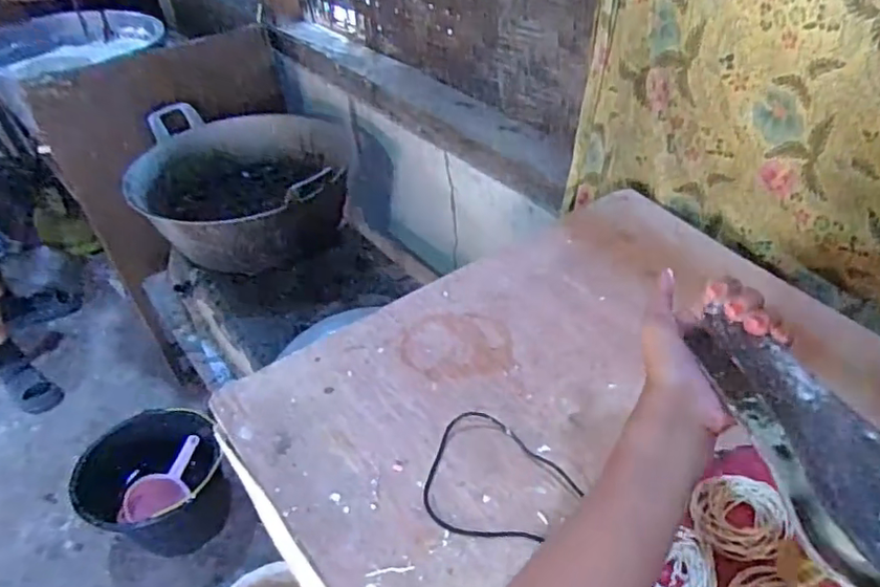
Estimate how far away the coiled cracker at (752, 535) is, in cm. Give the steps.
Edges: (690, 518), (788, 518)
True size: about 7.7 cm
Apparent size = 788 - 690 = 98 px
Focal length: about 620 px
Depth = focal length * true size / apparent size = 620 * 7.7 / 98 = 48.7 cm
